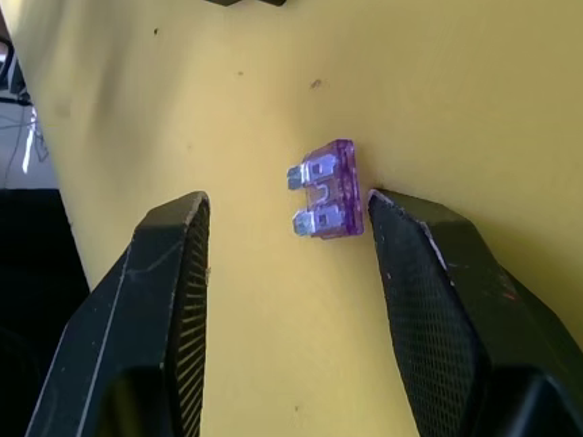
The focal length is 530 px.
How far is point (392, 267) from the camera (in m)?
0.084
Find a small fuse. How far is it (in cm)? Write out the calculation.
Position in the image: (329, 192)
Endpoints: (319, 147), (331, 237)
Apparent size = sqrt((331 - 319)**2 + (237 - 147)**2) = 91 px
Actual size ~ 1.8 cm
Depth = focal length * actual size / apparent size = 530 * 1.8 / 91 = 10.5 cm
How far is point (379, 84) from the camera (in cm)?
10.6
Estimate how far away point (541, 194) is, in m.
0.079
